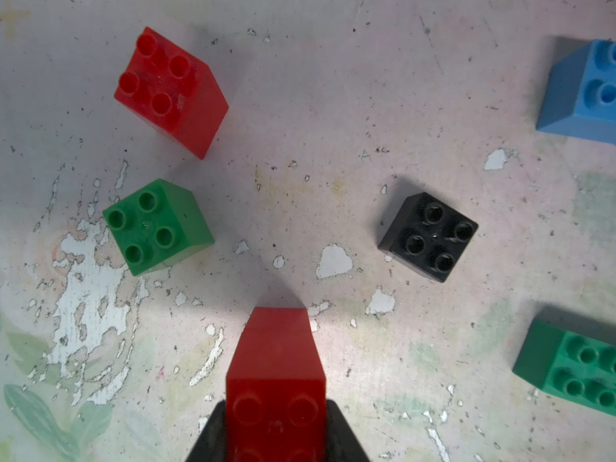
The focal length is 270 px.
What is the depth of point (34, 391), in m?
0.173
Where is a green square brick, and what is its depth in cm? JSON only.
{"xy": [155, 224], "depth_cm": 11.8}
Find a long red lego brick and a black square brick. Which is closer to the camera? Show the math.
Long red lego brick: at (273, 361), depth ≈ 9.4 cm
Black square brick: at (429, 236), depth ≈ 12.9 cm
Depths: 9.4 < 12.9
Closer to the camera: long red lego brick
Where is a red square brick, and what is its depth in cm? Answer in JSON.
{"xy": [168, 89], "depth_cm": 11.4}
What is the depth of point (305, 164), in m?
0.148
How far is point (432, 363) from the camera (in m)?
0.153
